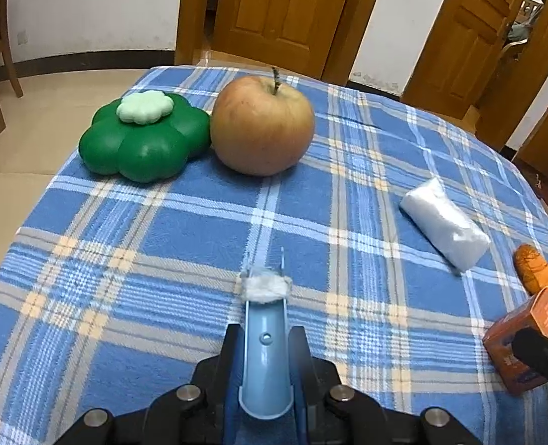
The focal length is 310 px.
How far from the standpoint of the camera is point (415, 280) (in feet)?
0.580

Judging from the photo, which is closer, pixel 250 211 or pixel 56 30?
pixel 250 211

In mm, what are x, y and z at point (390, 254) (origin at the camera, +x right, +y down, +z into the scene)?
(75, 19, 187)

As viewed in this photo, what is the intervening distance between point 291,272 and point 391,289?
0.061 m

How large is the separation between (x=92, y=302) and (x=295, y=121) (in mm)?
149

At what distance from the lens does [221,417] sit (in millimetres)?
65

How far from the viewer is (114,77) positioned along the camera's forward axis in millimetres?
1461

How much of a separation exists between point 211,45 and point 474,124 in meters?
2.214

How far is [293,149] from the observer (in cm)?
18.6

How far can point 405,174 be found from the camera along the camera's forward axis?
0.255m

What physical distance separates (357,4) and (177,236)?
1.733 metres

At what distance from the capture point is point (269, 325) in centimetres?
12.1

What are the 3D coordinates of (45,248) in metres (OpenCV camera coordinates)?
(-0.126, 0.011, 0.137)

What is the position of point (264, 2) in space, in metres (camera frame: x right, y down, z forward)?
(-0.051, -1.388, 1.573)

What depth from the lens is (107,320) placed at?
0.398 ft

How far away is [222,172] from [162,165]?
4.2cm

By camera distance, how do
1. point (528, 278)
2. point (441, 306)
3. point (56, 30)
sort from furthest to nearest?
point (56, 30) → point (528, 278) → point (441, 306)

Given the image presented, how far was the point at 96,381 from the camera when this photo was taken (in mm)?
102

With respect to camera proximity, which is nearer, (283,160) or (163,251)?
(163,251)

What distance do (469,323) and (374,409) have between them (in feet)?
0.468

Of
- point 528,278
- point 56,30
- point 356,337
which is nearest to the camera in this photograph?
point 356,337

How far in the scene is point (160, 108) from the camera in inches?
7.27
